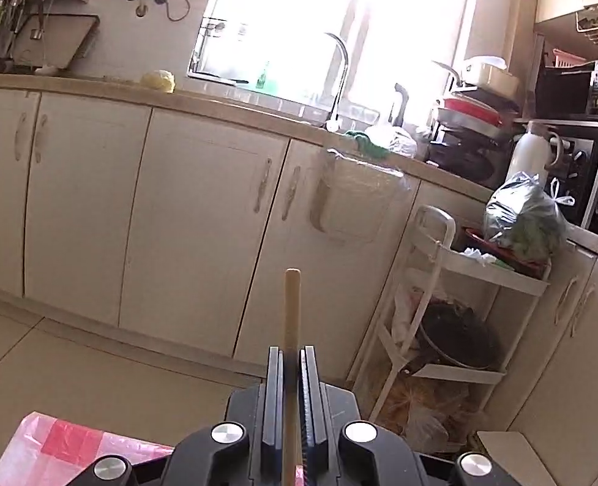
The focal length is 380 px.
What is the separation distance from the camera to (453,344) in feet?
3.09

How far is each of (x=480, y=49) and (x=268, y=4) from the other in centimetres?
96.1

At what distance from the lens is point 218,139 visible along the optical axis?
3.051ft

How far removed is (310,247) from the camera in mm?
1021

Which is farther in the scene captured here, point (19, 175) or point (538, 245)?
point (19, 175)

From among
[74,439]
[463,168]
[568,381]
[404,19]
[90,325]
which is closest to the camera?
[74,439]

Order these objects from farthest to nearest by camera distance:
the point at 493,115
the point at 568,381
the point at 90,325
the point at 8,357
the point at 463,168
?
the point at 463,168 > the point at 493,115 > the point at 90,325 > the point at 8,357 > the point at 568,381

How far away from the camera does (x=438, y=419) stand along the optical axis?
0.92 m

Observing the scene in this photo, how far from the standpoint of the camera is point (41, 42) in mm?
1121

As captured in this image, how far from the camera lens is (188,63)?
1357mm

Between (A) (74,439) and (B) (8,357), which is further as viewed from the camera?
(B) (8,357)

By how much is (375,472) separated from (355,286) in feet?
3.33

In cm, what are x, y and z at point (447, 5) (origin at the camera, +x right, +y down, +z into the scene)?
(70.5, -112.6, 142.4)

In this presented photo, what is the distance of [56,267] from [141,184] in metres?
0.40

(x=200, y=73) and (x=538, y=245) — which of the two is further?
(x=200, y=73)

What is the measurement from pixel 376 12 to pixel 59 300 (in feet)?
5.52

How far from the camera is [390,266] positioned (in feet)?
3.47

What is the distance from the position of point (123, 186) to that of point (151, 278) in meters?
0.27

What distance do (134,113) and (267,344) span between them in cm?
76.4

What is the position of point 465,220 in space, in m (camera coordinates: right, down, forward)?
(0.491, -0.072, 1.035)

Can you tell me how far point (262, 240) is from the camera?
1012 mm

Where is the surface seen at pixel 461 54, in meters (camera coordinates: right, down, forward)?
(0.739, -0.863, 1.446)

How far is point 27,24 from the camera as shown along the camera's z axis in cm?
109.9
